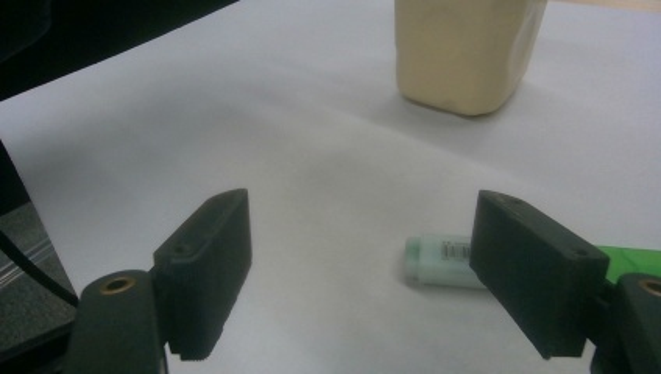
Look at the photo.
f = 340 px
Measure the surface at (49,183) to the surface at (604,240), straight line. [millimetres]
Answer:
Approximately 382 millimeters.
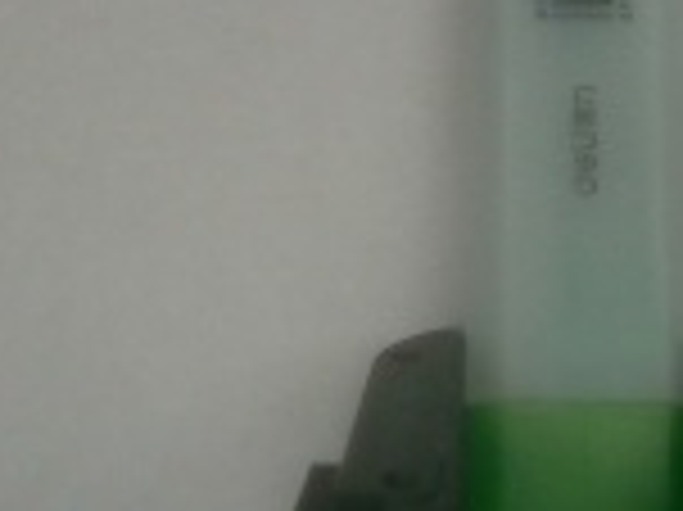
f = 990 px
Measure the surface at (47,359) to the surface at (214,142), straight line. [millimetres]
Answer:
Approximately 33 millimeters.
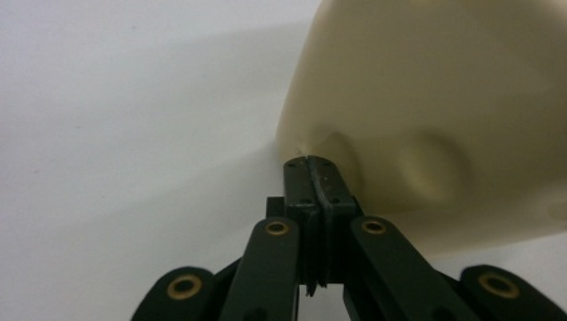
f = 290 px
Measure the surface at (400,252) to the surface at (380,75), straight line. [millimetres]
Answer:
Approximately 41 millimeters.
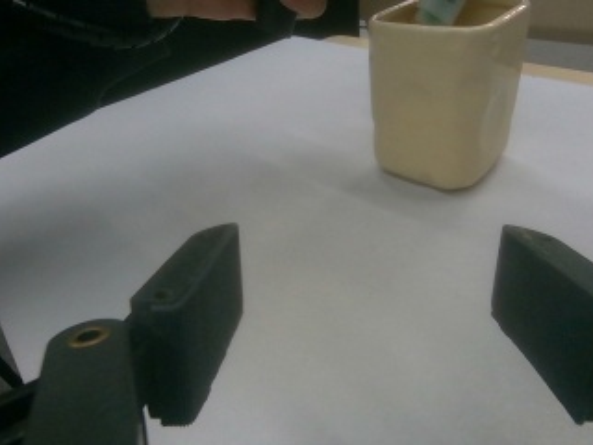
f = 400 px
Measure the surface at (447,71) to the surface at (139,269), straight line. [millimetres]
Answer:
Approximately 227 millimeters.
